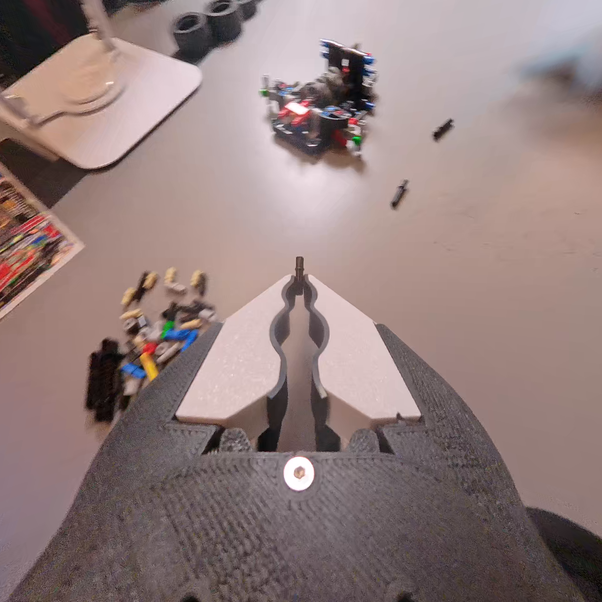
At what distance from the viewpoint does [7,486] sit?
162mm

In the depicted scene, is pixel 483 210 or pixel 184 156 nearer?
pixel 483 210

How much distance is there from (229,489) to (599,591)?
6.84 inches

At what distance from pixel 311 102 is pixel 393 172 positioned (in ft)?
0.301

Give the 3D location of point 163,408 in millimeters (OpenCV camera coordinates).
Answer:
(-36, 28, 66)

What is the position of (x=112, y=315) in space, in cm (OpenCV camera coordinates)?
(-14.7, 1.1, 19.6)

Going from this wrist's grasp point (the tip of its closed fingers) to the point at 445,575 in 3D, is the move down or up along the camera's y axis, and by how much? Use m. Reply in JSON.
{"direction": "down", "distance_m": 0.056}

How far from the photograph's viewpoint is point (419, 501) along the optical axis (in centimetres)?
4.7

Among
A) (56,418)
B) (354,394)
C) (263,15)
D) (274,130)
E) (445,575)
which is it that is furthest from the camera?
(263,15)

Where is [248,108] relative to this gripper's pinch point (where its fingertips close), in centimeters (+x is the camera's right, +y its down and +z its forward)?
(-5.5, -18.4, 10.9)

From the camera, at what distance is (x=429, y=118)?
0.758 ft

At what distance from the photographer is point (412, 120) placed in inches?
9.15

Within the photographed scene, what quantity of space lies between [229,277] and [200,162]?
130mm

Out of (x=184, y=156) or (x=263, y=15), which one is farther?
(x=263, y=15)

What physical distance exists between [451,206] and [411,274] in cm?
6.8

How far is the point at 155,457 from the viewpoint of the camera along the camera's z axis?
5.6cm

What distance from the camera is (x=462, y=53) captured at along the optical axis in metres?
0.256

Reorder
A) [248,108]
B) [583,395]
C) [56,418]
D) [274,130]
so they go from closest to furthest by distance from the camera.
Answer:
[583,395], [56,418], [274,130], [248,108]

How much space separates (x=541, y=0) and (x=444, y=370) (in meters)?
0.415

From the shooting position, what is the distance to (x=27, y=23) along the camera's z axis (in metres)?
1.161

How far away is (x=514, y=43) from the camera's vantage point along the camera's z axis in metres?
0.252

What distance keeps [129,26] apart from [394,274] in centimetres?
48.9

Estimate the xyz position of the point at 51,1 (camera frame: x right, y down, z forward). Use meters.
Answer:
(-1.176, -1.411, 1.189)

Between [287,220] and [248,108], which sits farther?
[248,108]

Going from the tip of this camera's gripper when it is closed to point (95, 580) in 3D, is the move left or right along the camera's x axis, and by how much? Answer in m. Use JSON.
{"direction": "left", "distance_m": 0.031}

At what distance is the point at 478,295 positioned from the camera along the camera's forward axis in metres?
0.172

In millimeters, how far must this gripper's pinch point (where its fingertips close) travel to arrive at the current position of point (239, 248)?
78
